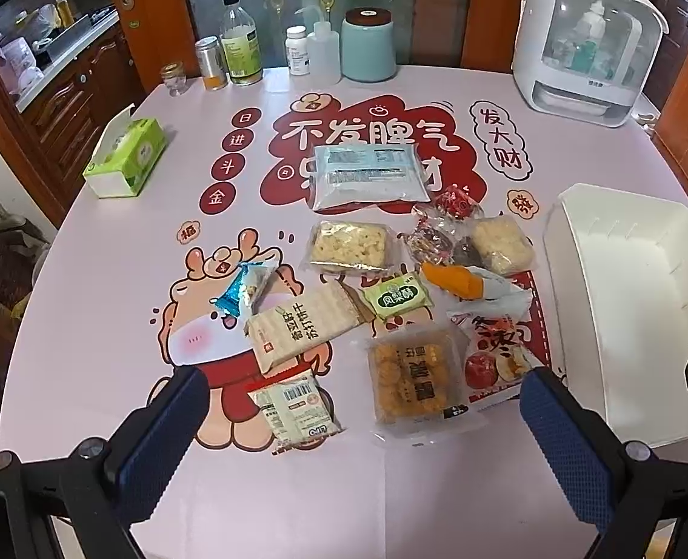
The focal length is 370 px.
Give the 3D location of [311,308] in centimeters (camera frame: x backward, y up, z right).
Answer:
(-39.6, -3.1, -3.5)

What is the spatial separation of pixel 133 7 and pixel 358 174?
2.278 ft

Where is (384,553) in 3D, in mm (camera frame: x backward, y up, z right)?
(-275, -253, 33)

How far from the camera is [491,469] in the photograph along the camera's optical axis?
1.013ft

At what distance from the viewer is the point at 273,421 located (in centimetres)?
32.7

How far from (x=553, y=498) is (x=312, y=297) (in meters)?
0.336

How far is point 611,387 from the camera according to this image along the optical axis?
330 mm

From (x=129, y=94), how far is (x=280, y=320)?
72.36 inches

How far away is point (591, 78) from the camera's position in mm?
489

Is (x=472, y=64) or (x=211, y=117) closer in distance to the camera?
(x=211, y=117)

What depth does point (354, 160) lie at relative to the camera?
49.1cm

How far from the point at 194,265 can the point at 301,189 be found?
0.179m

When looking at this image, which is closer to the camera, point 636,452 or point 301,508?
point 636,452

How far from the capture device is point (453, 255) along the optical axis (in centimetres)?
40.7

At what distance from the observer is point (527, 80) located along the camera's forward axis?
56.5 cm

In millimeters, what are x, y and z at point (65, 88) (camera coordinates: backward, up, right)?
(-1070, 768, -1173)

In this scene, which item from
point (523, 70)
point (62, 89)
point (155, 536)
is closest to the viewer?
point (155, 536)

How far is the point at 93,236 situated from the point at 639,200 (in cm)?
79.8

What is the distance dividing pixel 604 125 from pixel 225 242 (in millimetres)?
745

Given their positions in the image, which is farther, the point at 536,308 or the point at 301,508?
the point at 536,308

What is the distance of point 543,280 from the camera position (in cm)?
41.3

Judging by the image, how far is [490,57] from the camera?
674 millimetres

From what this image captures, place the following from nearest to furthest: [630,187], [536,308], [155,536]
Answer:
[155,536]
[536,308]
[630,187]
